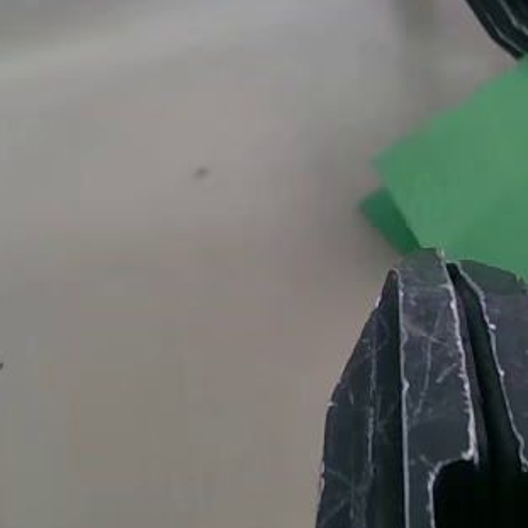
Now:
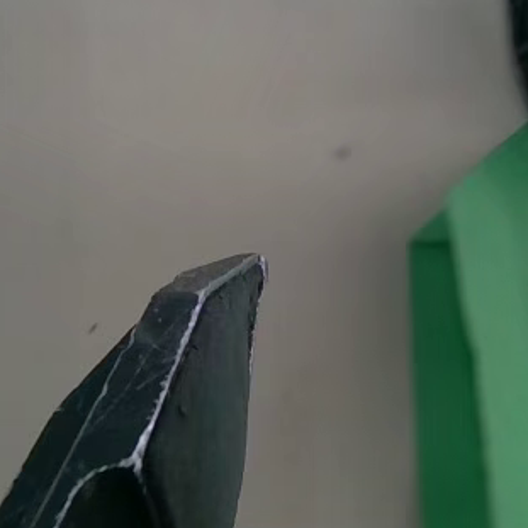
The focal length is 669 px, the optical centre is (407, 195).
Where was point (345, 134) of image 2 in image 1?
[237, 152]
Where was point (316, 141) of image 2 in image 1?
[212, 164]
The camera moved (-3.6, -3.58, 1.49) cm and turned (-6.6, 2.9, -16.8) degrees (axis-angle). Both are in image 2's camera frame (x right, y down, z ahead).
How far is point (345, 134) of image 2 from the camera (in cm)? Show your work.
Match in image 1: (237, 152)
Lens distortion: small
With the camera's turn undone = (237, 152) rotated by (6.6, -2.9, 16.8) degrees = (229, 19)
Shift in x = 229 - 345 = -116 px
Pixels from centre = 229 - 407 = -178 px
Depth = (focal length × move right - pixels from centre × move ahead) / shift = (669 × (-3.6) - (-178) × 1.49) / (-116) = (-2408.4 - (-265.22)) / (-116) = -2143.18 / (-116) = 18.5 cm
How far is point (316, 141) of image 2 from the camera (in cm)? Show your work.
Match in image 1: (212, 164)
Lens distortion: small
With the camera's turn undone = (212, 164) rotated by (6.6, -2.9, 16.8) degrees = (201, 24)
Shift in y = 24 - 141 = -117 px
Pixels from centre = 24 - 195 = -171 px
Depth = (focal length × move down - pixels from centre × move ahead) / shift = (669 × (-3.58) - (-171) × 1.49) / (-117) = (-2395.02 - (-254.79)) / (-117) = -2140.23 / (-117) = 18.3 cm
